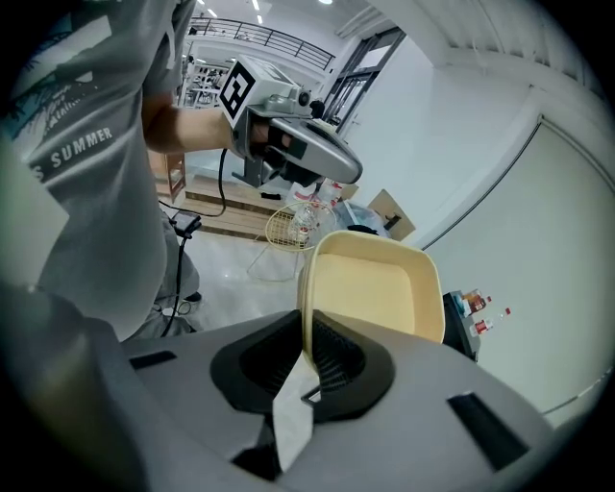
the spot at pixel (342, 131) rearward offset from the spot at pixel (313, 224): 0.6 m
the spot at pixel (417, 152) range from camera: 1.0 m
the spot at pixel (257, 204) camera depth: 1.5 m
